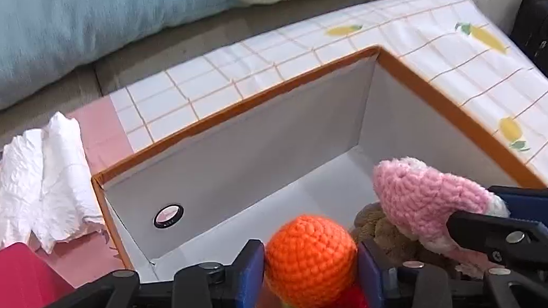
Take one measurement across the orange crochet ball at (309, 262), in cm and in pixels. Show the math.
True size ≈ 3.6 cm
Edges: (277, 295), (343, 228)
Size in pixels = √((343 - 277)² + (295 - 228)²) = 94 px
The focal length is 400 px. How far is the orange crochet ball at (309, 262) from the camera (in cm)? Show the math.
Distance = focal length · true size / size in pixels = 400 · 3.6 / 94 = 15.3 cm
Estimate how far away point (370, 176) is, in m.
0.348
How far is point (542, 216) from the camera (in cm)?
15.3
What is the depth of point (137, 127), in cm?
36.3
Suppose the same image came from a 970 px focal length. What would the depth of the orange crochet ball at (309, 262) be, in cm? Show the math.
Distance = focal length · true size / size in pixels = 970 · 3.6 / 94 = 37.1 cm
